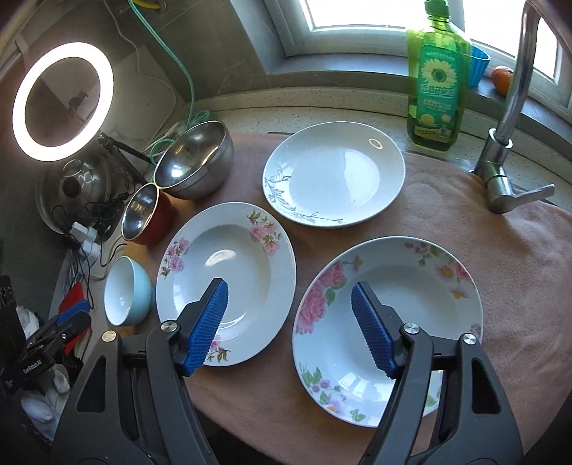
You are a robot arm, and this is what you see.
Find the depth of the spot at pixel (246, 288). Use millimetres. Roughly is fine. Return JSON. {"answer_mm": 243}
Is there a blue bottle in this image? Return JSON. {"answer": false}
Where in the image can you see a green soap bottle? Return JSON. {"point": [436, 82]}
